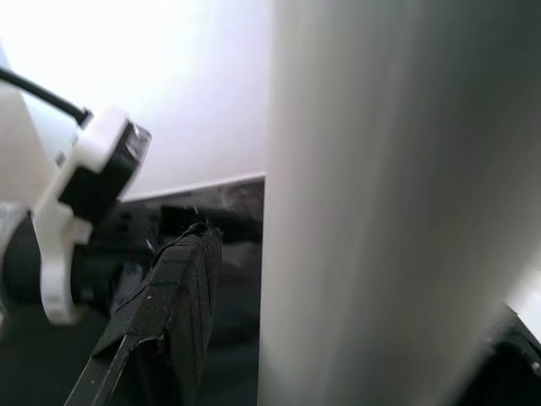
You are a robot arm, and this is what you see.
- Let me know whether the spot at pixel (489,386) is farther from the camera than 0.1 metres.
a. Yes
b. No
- b
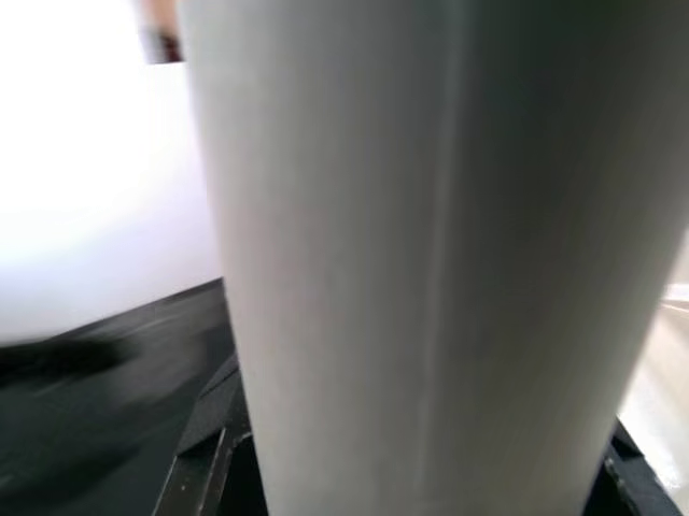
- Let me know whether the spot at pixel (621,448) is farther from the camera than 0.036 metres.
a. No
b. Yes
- b
